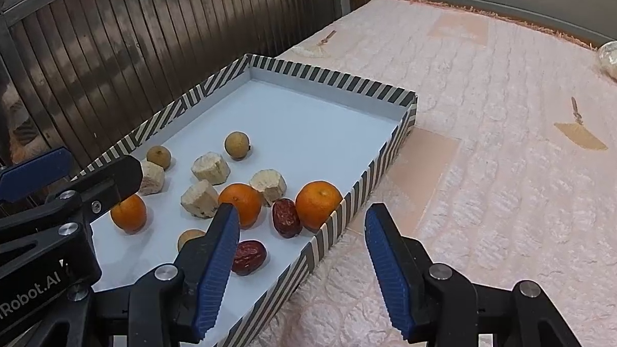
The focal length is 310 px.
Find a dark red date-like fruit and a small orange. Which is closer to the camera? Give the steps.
Dark red date-like fruit: at (250, 254), depth ~ 19.4 cm
Small orange: at (248, 201), depth ~ 21.9 cm
Comparison: 19.4 < 21.9
Closer to the camera: dark red date-like fruit
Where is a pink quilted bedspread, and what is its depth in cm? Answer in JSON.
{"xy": [502, 192], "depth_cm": 21.3}
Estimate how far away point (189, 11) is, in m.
0.472
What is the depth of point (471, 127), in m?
0.280
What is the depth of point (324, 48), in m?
0.463
